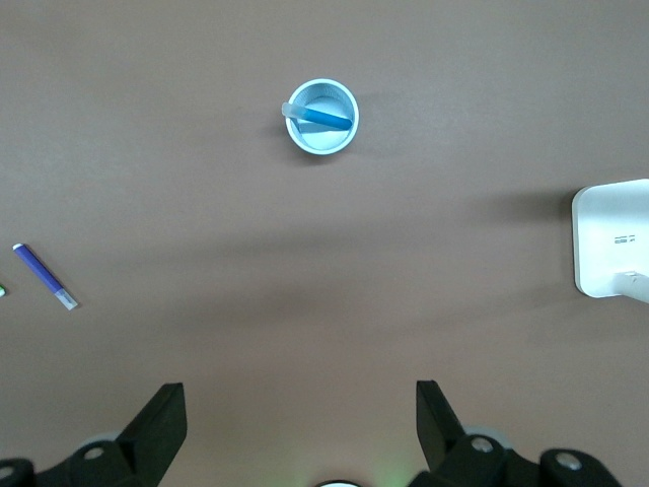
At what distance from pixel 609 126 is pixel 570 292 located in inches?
9.83

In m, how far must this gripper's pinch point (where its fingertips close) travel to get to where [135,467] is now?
0.068

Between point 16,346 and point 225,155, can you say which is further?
point 16,346

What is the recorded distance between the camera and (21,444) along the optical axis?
27.49 inches

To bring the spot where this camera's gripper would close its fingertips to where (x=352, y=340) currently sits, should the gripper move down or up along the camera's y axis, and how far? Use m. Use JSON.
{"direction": "down", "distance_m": 0.094}

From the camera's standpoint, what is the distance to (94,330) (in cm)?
65.0

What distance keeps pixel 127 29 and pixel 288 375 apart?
0.581 m

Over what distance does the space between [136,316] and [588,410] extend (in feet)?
2.486

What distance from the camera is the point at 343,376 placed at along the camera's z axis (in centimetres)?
64.6

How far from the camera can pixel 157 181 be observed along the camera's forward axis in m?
0.600

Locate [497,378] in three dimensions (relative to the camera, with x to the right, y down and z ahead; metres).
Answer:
(0.277, 0.217, 0.634)

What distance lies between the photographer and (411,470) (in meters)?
0.672

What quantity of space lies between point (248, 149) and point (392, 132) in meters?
0.214

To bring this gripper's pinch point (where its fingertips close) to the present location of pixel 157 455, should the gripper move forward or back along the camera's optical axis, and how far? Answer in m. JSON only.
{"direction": "back", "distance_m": 0.040}

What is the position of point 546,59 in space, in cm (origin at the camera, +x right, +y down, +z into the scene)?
(30.7, -26.0, 54.4)

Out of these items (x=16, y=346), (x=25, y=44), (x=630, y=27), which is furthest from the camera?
(x=16, y=346)

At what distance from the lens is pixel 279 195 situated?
0.596 m

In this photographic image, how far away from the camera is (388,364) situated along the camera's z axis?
25.13 inches

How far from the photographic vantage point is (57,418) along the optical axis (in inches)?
26.98

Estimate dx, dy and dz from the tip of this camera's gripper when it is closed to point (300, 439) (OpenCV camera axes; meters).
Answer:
(-0.034, 0.275, 0.508)

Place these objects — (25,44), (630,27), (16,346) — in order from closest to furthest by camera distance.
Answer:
(630,27) → (25,44) → (16,346)

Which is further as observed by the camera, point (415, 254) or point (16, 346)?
point (16, 346)

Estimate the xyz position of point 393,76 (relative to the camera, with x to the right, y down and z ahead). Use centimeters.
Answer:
(9.6, -24.1, 55.8)

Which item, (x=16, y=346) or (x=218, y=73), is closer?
(x=218, y=73)

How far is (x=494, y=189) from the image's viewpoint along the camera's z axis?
58.0 cm

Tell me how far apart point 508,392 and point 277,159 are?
525 millimetres

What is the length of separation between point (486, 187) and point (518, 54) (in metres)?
0.188
